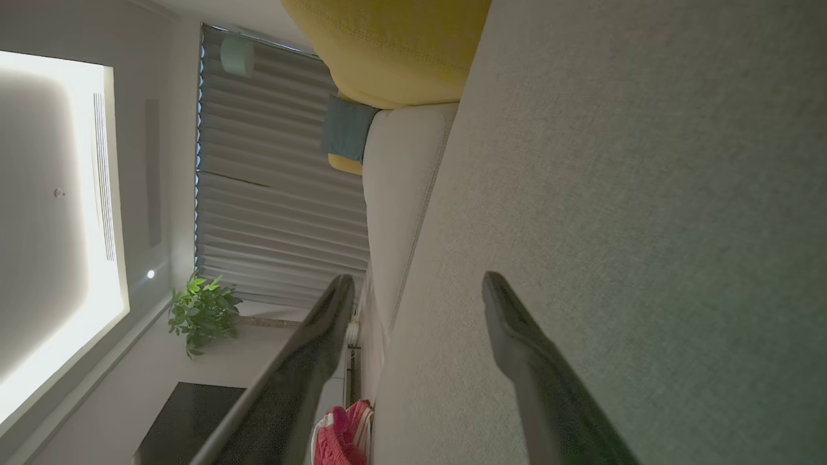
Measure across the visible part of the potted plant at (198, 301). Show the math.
Physical size ≈ 68.0 cm
Edge pixels: (188, 281), (217, 339)
Size in the image = √((217 − 188)² + (339 − 281)²) = 65 px
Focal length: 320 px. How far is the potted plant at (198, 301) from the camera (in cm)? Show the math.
Depth = focal length × physical size / size in the image = 320 × 68.0 / 65 = 334.8 cm
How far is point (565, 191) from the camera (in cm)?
16.9
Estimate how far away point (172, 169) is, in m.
3.406
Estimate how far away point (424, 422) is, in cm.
29.4
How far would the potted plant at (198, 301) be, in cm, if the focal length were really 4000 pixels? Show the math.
Depth = focal length × physical size / size in the image = 4000 × 68.0 / 65 = 4184.6 cm
